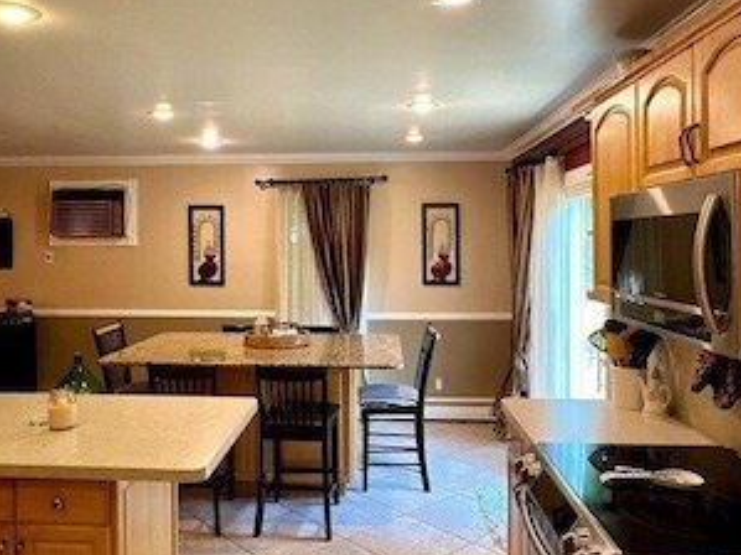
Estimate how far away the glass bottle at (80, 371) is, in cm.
252.9
